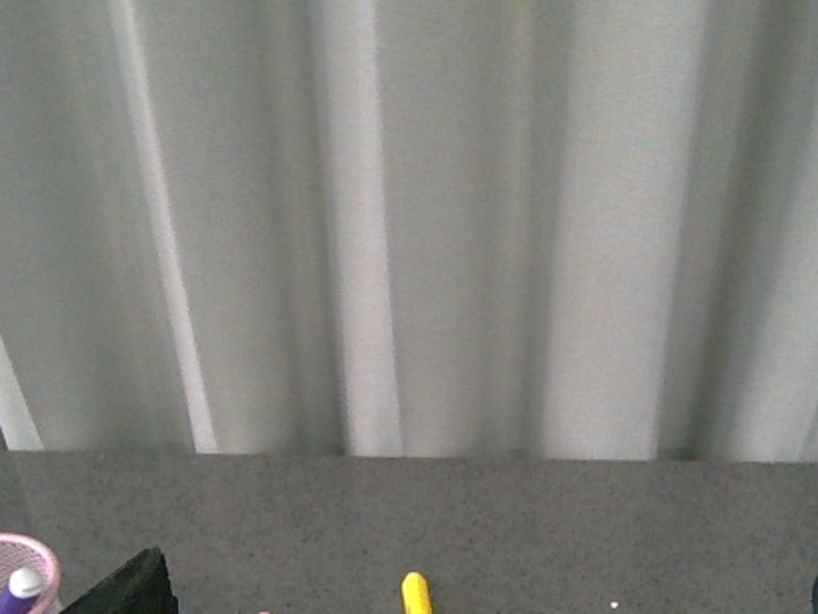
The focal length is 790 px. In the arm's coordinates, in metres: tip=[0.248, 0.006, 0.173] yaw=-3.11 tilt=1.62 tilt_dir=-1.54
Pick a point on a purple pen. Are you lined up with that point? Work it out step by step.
Purple pen: at (24, 587)
Where the gripper would land if lowered straight down: below the image
Gap right in the image: about -0.195 m
Gap up in the image: about 0.204 m
Image right, in the arm's axes = (cos(yaw), sin(yaw)) = (cos(-3.11), sin(-3.11)) = (-1.000, -0.032)
Image up, in the arm's axes = (-sin(yaw), cos(yaw)) = (0.032, -1.000)
Move = gap right * image right + gap up * image up = -0.195 * (-1.000, -0.032) + 0.204 * (0.032, -1.000) = (0.202, -0.198) m
New position = tip + move = (0.248, 0.006) + (0.202, -0.198) = (0.450, -0.192) m
Distance to move = sqrt(0.202^2 + (-0.198)^2) = 0.283 m
Lined up (within 0.02 m)? 0.283 >= 0.02, so no
